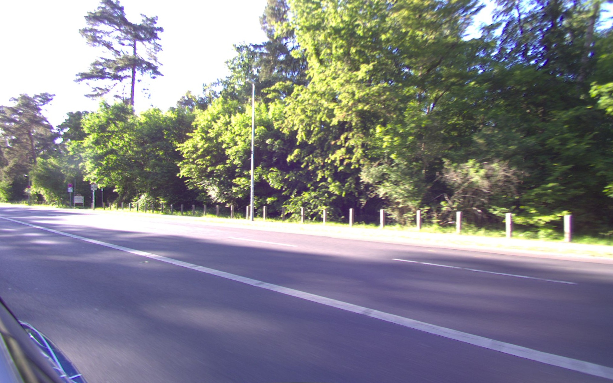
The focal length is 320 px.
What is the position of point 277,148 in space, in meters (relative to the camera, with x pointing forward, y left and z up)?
(20.47, 1.53, 2.64)

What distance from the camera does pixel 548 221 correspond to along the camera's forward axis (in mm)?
11475

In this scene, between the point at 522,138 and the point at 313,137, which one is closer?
the point at 522,138

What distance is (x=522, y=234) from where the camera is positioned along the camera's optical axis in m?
12.4

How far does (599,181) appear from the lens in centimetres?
1206

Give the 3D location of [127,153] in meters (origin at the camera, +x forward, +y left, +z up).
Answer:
(34.84, 19.07, 3.91)

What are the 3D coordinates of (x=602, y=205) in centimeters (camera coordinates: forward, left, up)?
(1422, -1342, -64)

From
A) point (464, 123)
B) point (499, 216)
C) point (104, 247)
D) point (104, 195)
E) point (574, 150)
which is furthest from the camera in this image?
point (104, 195)

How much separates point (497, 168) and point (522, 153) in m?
2.41

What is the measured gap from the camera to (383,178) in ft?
51.4

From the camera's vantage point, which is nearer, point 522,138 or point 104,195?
point 522,138

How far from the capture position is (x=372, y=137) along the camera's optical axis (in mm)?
17337

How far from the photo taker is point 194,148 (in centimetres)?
2474

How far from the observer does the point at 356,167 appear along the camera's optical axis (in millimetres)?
18047

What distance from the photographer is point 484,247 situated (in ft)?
28.5

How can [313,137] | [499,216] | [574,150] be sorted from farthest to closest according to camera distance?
[313,137] → [499,216] → [574,150]

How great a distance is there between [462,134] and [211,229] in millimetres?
14116

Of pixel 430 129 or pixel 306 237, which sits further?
pixel 430 129

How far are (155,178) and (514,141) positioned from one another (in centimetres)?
2823

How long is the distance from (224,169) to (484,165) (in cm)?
1626

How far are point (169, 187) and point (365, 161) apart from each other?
65.6ft

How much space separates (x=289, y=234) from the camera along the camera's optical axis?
1201 centimetres

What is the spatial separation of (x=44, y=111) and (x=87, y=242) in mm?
58070
